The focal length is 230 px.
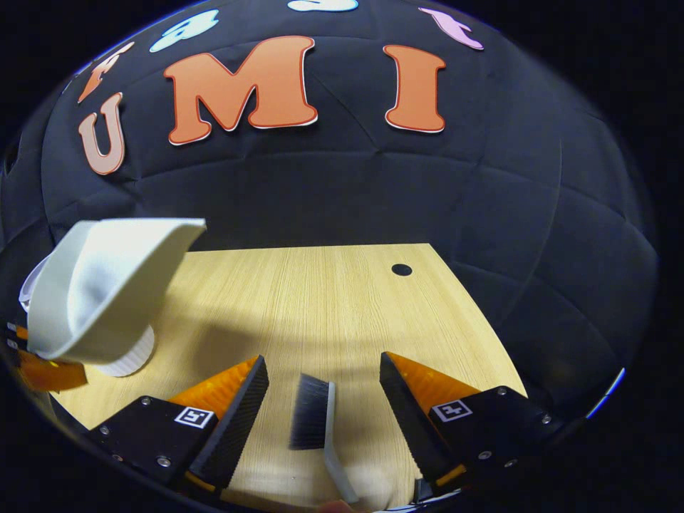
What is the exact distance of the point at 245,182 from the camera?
467 millimetres

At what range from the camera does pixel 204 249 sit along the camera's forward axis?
0.55 m

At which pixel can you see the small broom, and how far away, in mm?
(313, 420), 199 mm

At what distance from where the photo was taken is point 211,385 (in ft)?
0.30

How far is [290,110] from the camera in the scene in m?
0.38

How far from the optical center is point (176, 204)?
0.46 m

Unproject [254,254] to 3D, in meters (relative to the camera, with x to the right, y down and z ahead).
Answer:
(-0.215, -0.006, 0.535)

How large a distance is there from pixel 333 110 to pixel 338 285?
16.75 inches

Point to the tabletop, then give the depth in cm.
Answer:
[320, 299], 40.6 cm

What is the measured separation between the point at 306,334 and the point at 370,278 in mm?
195

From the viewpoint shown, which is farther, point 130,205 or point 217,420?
point 130,205

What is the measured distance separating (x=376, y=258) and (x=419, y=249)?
137 millimetres

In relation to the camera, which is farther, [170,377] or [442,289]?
[442,289]

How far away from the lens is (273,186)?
0.48 meters

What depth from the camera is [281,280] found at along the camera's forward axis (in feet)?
1.48

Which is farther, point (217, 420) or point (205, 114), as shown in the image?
point (205, 114)

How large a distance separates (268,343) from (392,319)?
20.5 cm

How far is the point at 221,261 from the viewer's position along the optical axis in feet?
1.65

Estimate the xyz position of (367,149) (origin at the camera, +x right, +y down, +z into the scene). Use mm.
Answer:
(64, -272, 463)
